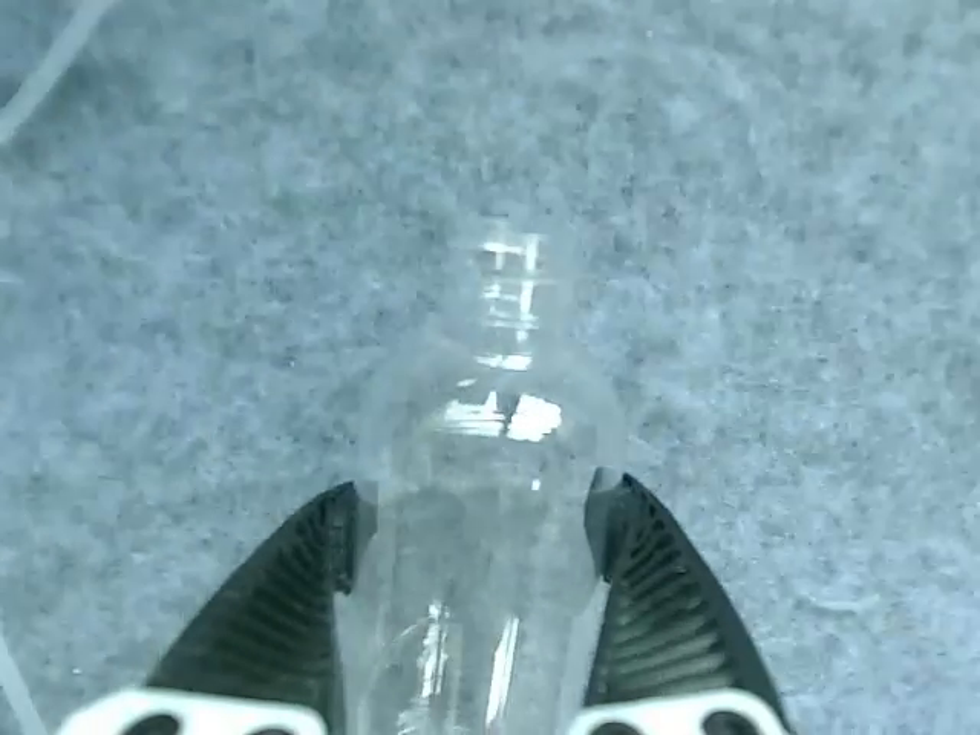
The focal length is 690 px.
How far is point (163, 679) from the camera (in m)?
0.077
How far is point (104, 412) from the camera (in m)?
0.132
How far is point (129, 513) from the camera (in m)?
0.135
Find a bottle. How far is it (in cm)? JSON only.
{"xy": [492, 427], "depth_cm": 12.8}
